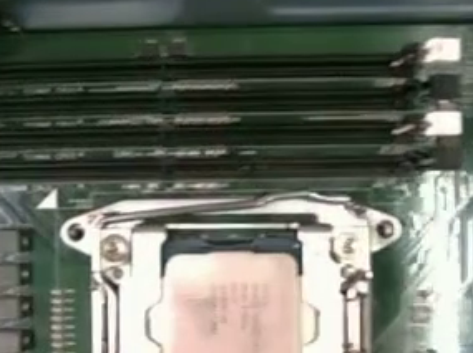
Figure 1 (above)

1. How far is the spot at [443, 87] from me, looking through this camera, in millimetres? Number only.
194
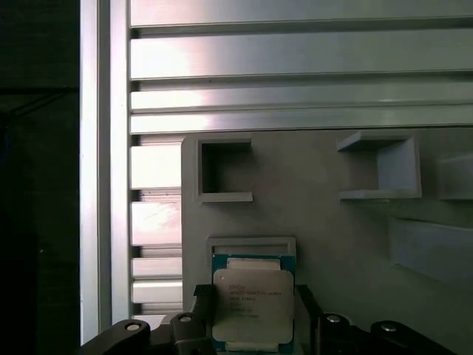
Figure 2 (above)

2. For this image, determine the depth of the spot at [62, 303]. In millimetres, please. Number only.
1035
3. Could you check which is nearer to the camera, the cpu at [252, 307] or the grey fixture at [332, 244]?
cpu
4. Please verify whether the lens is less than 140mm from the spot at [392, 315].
No.
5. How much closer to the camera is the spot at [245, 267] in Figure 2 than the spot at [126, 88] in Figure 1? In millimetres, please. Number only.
48
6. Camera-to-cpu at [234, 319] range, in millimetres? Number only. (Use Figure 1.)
191
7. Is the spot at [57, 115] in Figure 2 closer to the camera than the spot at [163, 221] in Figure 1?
No.
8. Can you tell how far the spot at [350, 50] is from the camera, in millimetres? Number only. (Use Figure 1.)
208
